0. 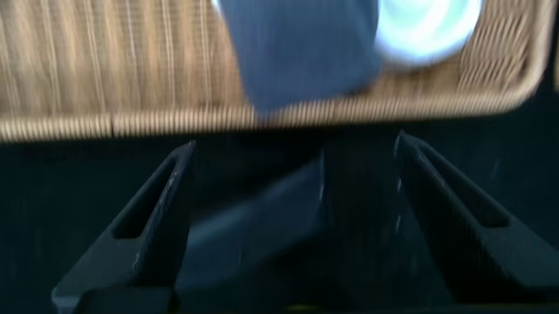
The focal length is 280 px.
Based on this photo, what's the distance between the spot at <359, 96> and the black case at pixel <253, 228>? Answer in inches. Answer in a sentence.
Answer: The actual distance between the spot at <359, 96> and the black case at pixel <253, 228> is close to 5.3 inches.
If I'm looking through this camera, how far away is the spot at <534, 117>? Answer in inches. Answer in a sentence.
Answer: The camera depth at the spot at <534, 117> is 10.1 inches.
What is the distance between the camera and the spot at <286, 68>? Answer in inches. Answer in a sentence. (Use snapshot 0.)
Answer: The distance between the camera and the spot at <286, 68> comes out to 6.8 inches.
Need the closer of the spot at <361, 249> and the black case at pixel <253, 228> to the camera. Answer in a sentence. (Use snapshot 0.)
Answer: When the spot at <361, 249> and the black case at pixel <253, 228> are compared by distance to the camera, the closer is the black case at pixel <253, 228>.
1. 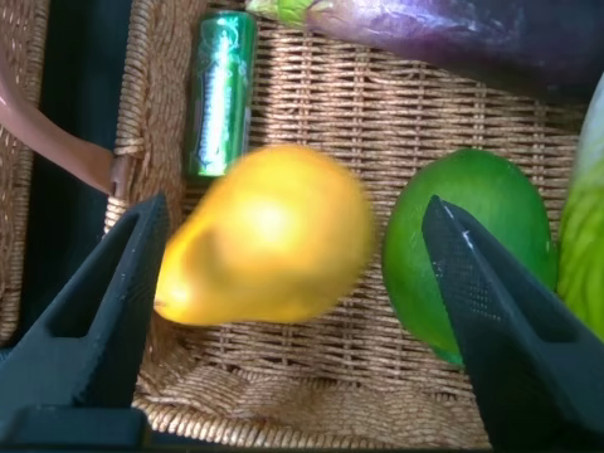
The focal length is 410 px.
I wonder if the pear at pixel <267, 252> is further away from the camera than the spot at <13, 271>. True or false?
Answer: False
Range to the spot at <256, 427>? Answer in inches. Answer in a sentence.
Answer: Measured from the camera, the spot at <256, 427> is 5.7 inches away.
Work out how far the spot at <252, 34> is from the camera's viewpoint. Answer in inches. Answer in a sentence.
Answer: The estimated depth of the spot at <252, 34> from the camera is 7.9 inches.
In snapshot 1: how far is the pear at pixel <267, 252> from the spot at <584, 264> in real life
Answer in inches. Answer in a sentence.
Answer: From the spot at <584, 264> to the pear at pixel <267, 252> it is 4.3 inches.
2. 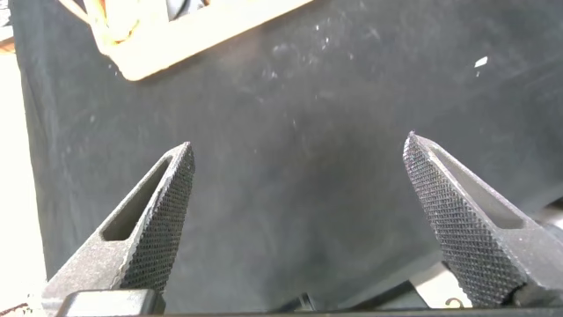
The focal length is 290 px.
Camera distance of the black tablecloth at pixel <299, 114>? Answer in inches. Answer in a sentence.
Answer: Along the camera's viewing axis, the black tablecloth at pixel <299, 114> is 16.9 inches out.
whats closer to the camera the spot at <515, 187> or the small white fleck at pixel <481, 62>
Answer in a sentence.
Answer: Out of the spot at <515, 187> and the small white fleck at pixel <481, 62>, closest to the camera is the spot at <515, 187>.
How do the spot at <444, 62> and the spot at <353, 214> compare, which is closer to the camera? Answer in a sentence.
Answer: Checking the spot at <444, 62> against the spot at <353, 214>, the one with less depth is the spot at <353, 214>.
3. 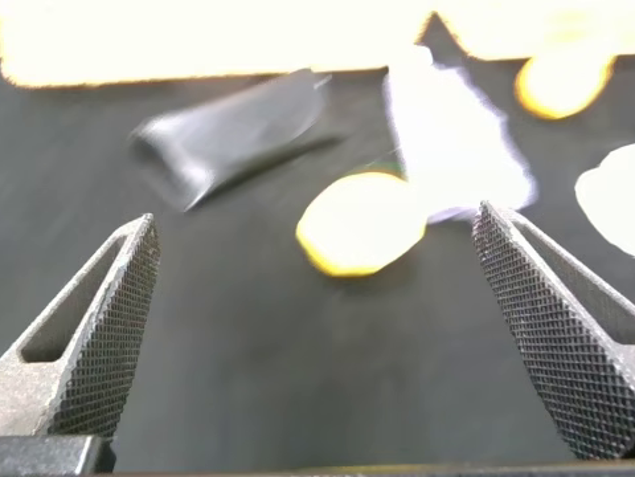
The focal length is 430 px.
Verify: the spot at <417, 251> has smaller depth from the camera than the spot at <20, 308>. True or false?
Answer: False
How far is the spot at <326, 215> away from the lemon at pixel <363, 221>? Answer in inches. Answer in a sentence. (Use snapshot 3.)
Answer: Between the spot at <326, 215> and the lemon at pixel <363, 221>, the distance is 1.0 inches.
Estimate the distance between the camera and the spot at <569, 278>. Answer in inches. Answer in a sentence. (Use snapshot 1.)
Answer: The z-distance from the camera to the spot at <569, 278> is 6.1 inches.
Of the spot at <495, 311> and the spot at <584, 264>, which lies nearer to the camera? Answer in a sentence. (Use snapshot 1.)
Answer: Depth-wise, of the spot at <495, 311> and the spot at <584, 264>, the nearer is the spot at <495, 311>.
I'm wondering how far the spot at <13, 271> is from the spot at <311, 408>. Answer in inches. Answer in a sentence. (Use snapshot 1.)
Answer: A straight line from the spot at <311, 408> to the spot at <13, 271> would be 7.0 inches long.
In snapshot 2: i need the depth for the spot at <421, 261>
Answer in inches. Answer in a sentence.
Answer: The camera is separated from the spot at <421, 261> by 13.3 inches.
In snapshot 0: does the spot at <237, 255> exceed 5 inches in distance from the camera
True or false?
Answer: True
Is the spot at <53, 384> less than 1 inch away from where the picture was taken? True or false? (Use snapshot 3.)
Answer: False
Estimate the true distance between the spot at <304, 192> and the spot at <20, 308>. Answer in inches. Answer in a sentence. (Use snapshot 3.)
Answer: Measured in 3D, the distance from the spot at <304, 192> to the spot at <20, 308> is 8.4 inches.
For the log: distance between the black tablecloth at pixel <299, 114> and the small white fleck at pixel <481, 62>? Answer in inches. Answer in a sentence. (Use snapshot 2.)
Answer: The direct distance between the black tablecloth at pixel <299, 114> and the small white fleck at pixel <481, 62> works out to 11.5 inches.
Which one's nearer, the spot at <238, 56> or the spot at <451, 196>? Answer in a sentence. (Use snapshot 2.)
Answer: Comparing the spot at <238, 56> with the spot at <451, 196>, the nearer to the camera is the spot at <451, 196>.
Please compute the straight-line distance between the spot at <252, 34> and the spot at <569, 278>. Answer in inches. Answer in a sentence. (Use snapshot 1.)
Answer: The distance from the spot at <252, 34> to the spot at <569, 278> is 6.8 inches.
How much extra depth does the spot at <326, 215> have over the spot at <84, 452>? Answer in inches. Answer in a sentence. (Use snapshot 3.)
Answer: Behind the spot at <84, 452>, at a greater camera distance, sits the spot at <326, 215>, by 9.1 inches.
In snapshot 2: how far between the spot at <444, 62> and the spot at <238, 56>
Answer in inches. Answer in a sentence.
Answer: The straight-line distance between the spot at <444, 62> and the spot at <238, 56> is 13.1 inches.
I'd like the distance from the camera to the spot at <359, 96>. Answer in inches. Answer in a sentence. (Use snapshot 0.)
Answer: The spot at <359, 96> sits 9.1 inches from the camera.
